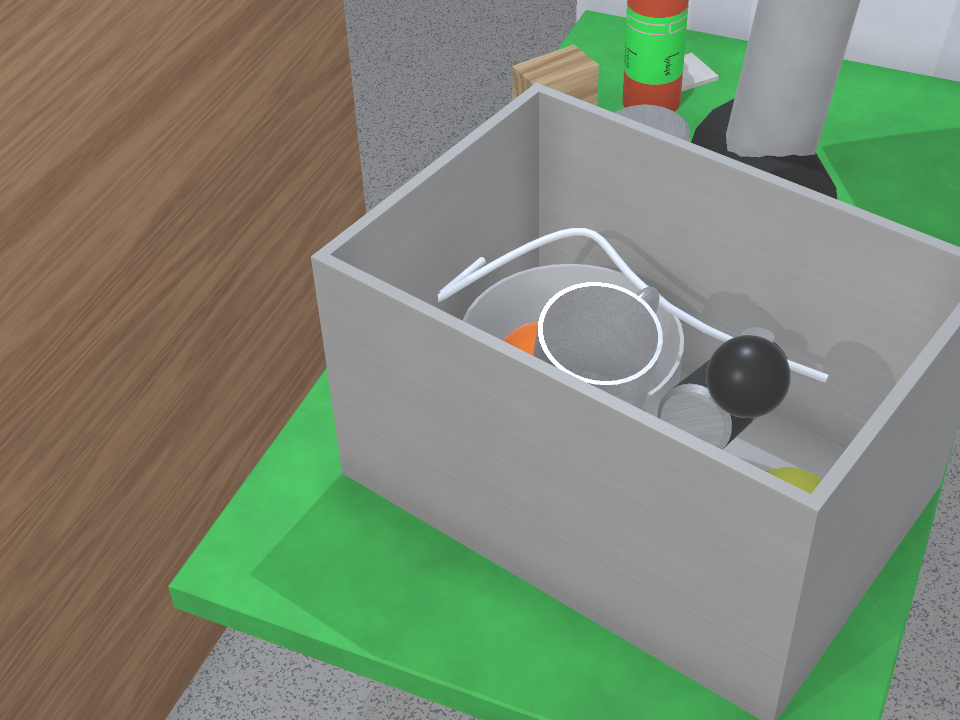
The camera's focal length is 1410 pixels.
[request] Depth reading at the ball @ <748, 376>?
[reply] The depth is 0.89m.
[request] distance camera the surface at <58, 527>
[reply] Depth: 1.48m.
[request] How far would I have to move to get from the surface at <946, 7> to the surface at <58, 527> in a straight line?
[reply] About 1.06m apart.
[request] distance from the surface at <934, 579> to the ball @ <748, 376>?
[reply] Somewhere around 1.18m.
